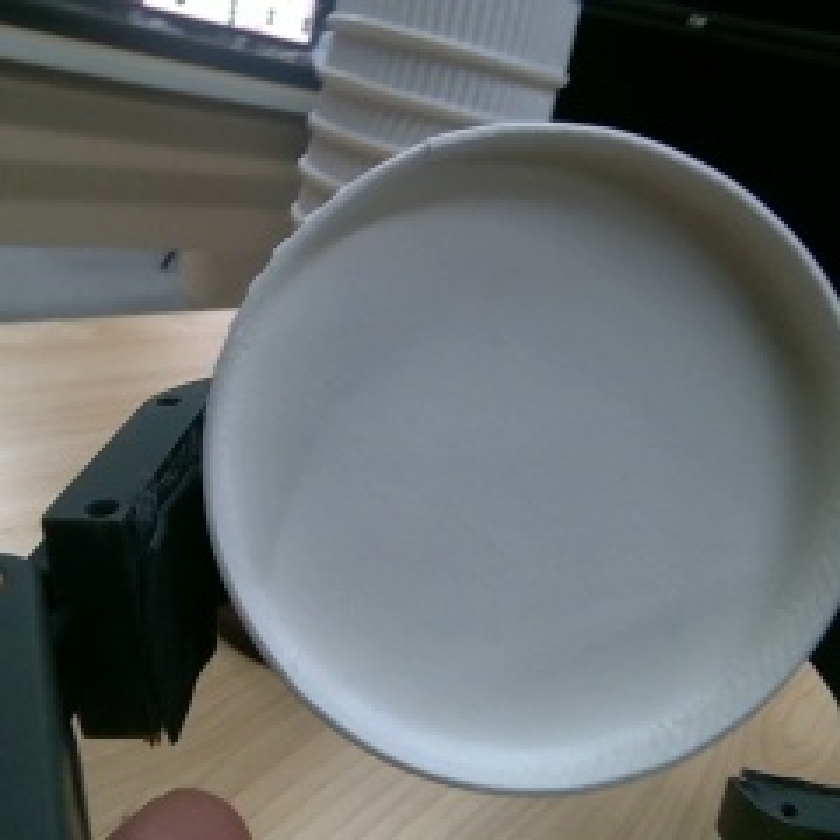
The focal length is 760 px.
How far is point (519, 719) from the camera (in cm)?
8.1
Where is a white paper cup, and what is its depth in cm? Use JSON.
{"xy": [544, 435], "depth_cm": 8.3}
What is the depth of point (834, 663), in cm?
8.5
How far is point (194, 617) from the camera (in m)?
0.086
